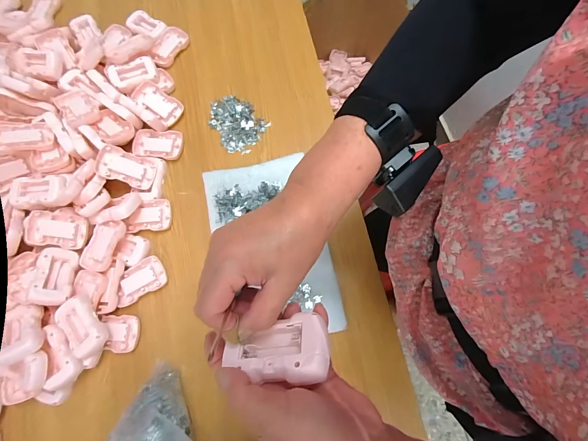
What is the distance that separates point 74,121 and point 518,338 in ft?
2.232

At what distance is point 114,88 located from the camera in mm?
581

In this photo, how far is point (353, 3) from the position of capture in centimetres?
114.6

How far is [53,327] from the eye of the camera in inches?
18.14

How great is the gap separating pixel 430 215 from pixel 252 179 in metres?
0.318

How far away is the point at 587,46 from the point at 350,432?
234 mm

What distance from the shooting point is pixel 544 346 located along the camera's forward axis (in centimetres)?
19.7

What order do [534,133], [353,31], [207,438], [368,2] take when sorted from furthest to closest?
[353,31] → [368,2] → [207,438] → [534,133]

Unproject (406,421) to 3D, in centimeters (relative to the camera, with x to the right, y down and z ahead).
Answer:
(14.6, 26.0, 40.3)

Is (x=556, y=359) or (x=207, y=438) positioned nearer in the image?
(x=556, y=359)

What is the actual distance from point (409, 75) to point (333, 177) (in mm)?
107

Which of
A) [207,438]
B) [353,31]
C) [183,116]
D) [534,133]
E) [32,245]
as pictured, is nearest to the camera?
[534,133]

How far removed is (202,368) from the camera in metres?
0.498

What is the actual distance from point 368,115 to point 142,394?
0.453m

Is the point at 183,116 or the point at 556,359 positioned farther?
the point at 183,116

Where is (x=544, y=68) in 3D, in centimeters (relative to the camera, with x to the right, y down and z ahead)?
(12.2, -7.4, 15.1)

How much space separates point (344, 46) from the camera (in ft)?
4.505

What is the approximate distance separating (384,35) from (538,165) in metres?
1.360

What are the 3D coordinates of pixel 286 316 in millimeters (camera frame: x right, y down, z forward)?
(-7, 82, 266)

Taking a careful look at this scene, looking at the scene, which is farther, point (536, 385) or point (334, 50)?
point (334, 50)

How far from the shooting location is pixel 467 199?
0.731ft

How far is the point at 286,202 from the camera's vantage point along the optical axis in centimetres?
24.8

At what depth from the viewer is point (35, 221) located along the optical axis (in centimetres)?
50.9
